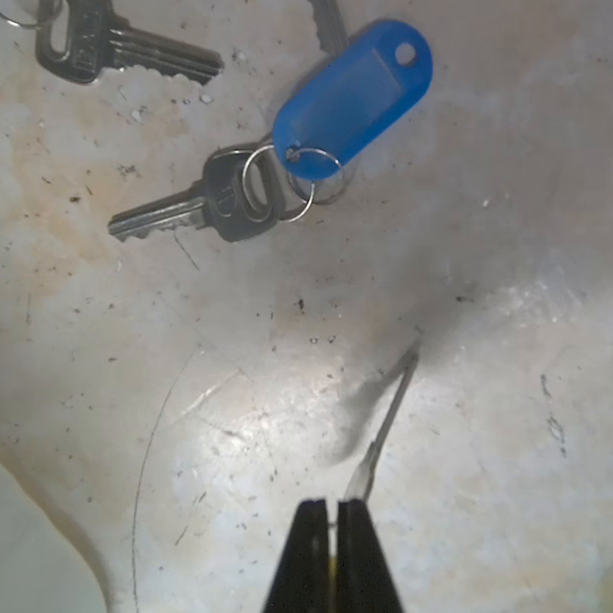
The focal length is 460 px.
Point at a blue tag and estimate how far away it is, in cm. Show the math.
Pixel: (373, 82)
Endpoints: (283, 164), (423, 37)
Apparent span = √((423 - 283)² + (164 - 37)²) = 189 px
True span ≈ 4.8 cm
Distance = focal length · true span / apparent span = 460 · 4.8 / 189 = 11.7 cm
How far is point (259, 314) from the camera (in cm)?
14.2
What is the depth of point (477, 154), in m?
0.129
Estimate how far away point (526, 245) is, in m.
0.133
